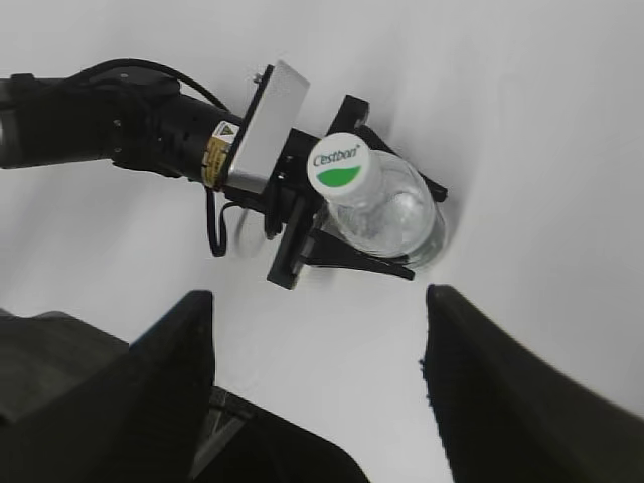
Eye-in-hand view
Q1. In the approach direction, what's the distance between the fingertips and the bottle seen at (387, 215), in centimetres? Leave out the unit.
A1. 14.0

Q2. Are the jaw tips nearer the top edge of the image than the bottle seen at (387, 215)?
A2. no

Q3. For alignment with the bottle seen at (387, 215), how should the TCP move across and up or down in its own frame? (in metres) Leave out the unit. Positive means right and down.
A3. [0.039, 0.032]

